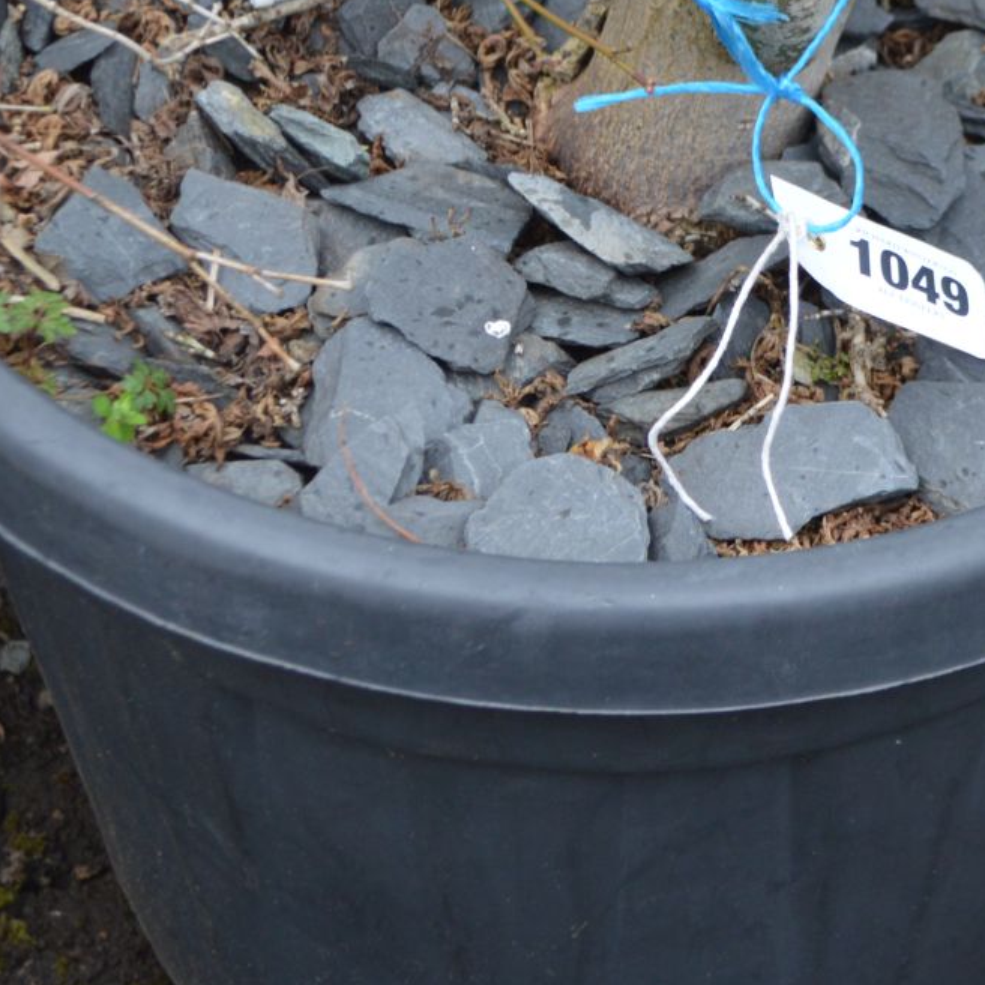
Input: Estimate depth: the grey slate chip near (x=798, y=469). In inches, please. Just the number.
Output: 37.2
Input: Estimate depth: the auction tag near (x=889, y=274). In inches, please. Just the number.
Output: 38.6
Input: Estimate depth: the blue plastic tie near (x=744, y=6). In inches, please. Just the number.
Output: 39.0
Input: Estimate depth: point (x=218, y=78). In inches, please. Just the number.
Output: 40.9
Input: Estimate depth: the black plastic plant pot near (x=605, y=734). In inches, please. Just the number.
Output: 35.1
